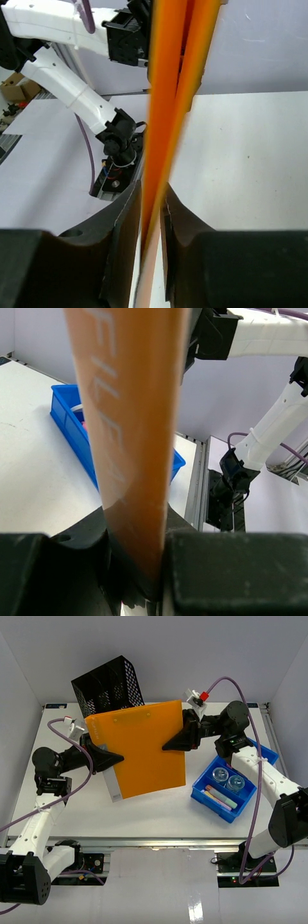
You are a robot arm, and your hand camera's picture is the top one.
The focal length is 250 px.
Q: Tell me the distance between the camera and point 259,173. Reply in plain English.
A: Point 259,173 appears at a camera distance of 551mm.
Q: Are the camera and point 116,104 more than 400mm apart?
A: Yes.
Q: Estimate how far from the lens point 241,15 is. Reply in plain English.
A: Looking through the camera, point 241,15 is about 612mm away.
Q: how far apart point 116,104 and point 241,15
Reply in plain English.
A: As the crow flies, point 116,104 to point 241,15 is 461mm.
Q: the depth at point 109,211? Reply in plain English.
A: The z-distance from the camera to point 109,211 is 95mm.
Q: camera to point 159,261 distance pls
Reply in plain English.
A: Measured from the camera, point 159,261 is 475mm away.
